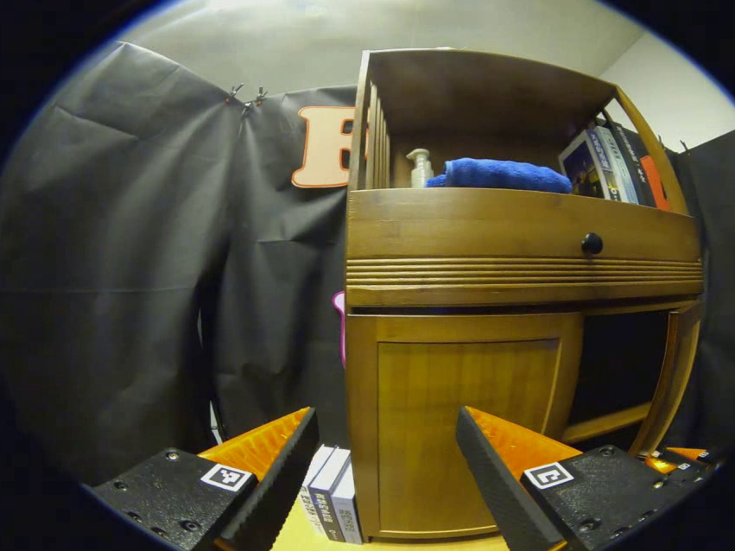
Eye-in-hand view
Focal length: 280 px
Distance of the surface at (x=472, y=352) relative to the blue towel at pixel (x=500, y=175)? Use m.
0.240 m.
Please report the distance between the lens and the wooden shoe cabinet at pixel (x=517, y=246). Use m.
0.254 m.
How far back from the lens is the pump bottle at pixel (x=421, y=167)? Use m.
0.518 m.
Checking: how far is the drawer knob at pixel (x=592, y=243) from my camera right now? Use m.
0.226 m.
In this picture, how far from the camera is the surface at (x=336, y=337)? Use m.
0.635 m.
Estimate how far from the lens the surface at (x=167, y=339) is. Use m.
0.425 m.
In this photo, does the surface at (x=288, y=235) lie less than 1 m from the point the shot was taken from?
Yes.
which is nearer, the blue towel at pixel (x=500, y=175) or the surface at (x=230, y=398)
The blue towel at pixel (x=500, y=175).
